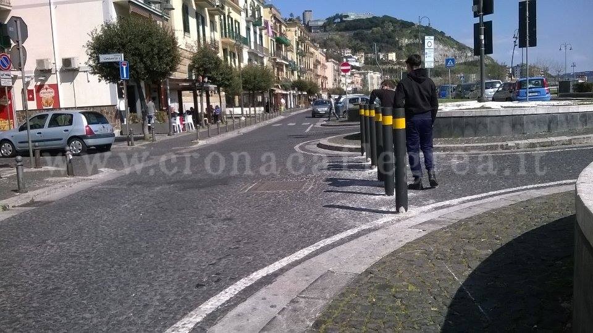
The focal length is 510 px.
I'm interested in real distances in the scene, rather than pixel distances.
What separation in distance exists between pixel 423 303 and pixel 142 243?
3287 millimetres

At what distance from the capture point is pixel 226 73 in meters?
33.8

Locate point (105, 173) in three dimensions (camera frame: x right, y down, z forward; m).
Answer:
(-4.54, 0.16, 12.27)

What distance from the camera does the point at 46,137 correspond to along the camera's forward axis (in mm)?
17062

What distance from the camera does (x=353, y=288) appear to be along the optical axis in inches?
147

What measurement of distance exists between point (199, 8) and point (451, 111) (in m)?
32.5

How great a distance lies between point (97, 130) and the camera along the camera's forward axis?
17.4m

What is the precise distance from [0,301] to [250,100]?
185 feet

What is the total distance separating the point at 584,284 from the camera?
7.24 ft

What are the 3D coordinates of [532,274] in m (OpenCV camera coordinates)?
(1.69, 0.78, 3.69)

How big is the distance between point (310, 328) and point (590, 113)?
42.1 feet

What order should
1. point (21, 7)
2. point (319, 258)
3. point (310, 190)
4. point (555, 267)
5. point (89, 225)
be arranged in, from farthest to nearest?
point (21, 7) → point (310, 190) → point (89, 225) → point (319, 258) → point (555, 267)

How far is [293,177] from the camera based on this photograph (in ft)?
32.0

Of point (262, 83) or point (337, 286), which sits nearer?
point (337, 286)

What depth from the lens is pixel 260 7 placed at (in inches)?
2697

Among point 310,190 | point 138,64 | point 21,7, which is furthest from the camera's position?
point 21,7

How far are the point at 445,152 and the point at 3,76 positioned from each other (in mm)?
10168

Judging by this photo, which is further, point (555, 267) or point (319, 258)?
point (319, 258)

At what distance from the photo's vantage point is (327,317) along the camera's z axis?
3.29 meters

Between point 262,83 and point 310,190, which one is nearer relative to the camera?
point 310,190

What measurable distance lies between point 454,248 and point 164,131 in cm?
2477

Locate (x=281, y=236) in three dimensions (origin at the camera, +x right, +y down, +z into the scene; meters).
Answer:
(-0.16, 0.76, 5.52)

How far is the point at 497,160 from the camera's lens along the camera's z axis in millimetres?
10148
